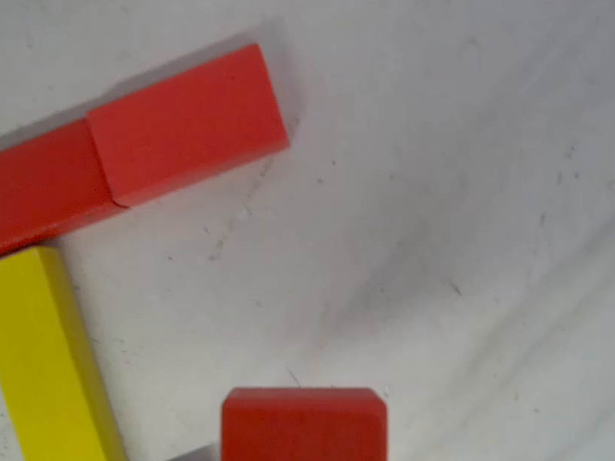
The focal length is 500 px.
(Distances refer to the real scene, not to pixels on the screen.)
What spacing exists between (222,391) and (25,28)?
0.141 metres

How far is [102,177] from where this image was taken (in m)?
0.170

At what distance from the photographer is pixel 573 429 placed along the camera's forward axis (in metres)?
0.169

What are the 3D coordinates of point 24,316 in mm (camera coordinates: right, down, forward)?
(-98, 28, 170)

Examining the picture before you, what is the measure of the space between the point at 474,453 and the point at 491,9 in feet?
0.463

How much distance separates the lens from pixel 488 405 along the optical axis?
0.563 ft

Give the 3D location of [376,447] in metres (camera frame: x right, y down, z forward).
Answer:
(0.012, 0.036, 0.085)

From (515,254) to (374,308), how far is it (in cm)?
5.1

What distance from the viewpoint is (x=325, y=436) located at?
8.5 centimetres

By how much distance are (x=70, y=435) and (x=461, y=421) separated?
13.7 cm

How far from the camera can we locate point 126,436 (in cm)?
17.9

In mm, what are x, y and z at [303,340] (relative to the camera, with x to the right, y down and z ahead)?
(-1, 37, 177)

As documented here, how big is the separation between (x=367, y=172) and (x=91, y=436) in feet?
0.420

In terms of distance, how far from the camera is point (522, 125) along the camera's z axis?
176 millimetres

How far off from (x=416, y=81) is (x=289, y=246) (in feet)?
0.222

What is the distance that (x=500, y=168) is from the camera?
17.6 centimetres

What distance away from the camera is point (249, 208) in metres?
0.181

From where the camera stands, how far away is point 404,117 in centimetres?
17.9
